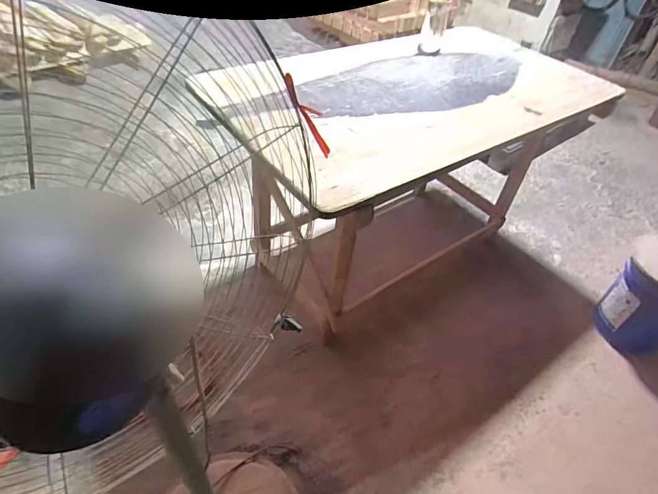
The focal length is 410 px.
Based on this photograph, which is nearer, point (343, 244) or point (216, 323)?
point (343, 244)

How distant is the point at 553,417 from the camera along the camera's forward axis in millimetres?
1471

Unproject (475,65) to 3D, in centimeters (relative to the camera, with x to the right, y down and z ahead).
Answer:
(55.4, -68.6, 156.8)

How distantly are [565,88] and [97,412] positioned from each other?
1.75 meters

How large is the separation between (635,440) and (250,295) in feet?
4.75

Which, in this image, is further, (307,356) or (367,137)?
(307,356)

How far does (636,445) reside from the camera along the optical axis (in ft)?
4.73

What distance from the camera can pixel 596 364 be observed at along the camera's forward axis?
158.0cm

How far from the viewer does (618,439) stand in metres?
1.45

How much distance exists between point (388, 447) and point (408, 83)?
1.21 metres

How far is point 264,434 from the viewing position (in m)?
1.56

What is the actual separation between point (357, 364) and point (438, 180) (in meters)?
1.29

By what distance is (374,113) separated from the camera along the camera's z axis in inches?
48.51

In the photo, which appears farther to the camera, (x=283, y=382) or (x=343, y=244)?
(x=283, y=382)

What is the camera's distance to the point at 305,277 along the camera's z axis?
4.882ft

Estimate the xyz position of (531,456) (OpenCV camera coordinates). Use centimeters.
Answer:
(67.8, 70.1, 138.8)

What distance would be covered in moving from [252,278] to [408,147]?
2.400ft

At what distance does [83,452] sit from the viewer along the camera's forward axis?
1.18 metres

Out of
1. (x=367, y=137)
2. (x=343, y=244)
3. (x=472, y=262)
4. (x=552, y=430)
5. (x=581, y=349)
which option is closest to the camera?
(x=367, y=137)

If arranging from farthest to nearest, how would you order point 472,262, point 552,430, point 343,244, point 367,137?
point 472,262 > point 552,430 > point 343,244 > point 367,137

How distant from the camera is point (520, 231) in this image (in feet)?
7.10

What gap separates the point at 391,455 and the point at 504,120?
1101 millimetres

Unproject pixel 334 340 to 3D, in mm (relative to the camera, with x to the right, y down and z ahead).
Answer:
(20, 348, 1540)
